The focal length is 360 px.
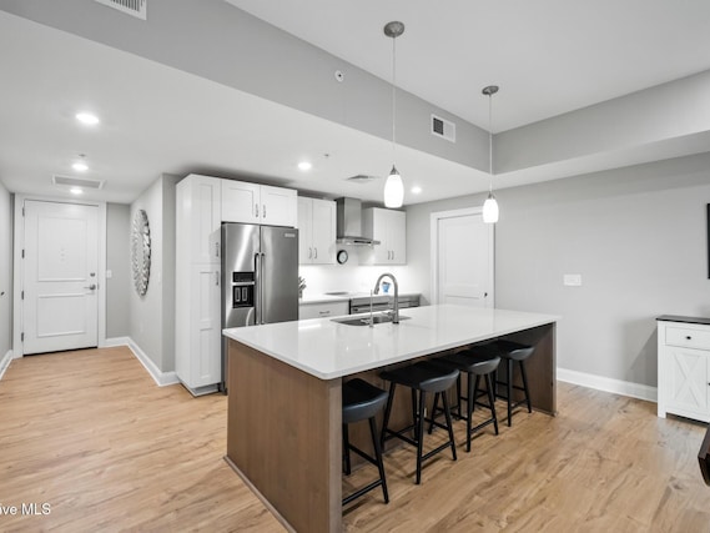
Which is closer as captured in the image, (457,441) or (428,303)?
(457,441)

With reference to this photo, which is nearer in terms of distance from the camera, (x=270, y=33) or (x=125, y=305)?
(x=270, y=33)

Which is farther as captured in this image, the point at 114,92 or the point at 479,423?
the point at 479,423

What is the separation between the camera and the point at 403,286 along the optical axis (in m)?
5.90

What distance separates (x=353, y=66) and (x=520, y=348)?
8.28 ft

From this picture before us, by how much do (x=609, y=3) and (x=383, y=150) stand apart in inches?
62.3

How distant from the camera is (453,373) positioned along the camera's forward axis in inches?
87.5

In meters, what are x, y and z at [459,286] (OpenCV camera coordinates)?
(1.46, 0.28, 5.12)

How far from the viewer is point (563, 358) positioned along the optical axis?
4.16 m

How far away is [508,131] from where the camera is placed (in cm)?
377

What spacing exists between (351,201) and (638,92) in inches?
125

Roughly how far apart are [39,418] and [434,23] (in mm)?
4173

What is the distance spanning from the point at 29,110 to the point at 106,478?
2322 mm

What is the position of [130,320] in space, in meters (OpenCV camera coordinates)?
(-3.50, 0.84, 5.40)

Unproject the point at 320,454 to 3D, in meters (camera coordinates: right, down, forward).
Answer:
(-0.16, 0.84, 1.59)

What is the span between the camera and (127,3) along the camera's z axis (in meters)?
1.59

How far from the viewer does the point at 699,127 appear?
2.73 m

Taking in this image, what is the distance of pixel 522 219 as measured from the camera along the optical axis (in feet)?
14.6

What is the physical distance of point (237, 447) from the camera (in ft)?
7.30

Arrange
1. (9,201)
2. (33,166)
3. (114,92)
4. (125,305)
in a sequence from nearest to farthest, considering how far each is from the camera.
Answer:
(114,92) < (33,166) < (9,201) < (125,305)

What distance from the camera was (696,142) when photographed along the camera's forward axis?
9.77 feet

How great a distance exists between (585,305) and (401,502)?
3102 millimetres

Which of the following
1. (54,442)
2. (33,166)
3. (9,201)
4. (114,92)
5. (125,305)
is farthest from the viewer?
(125,305)
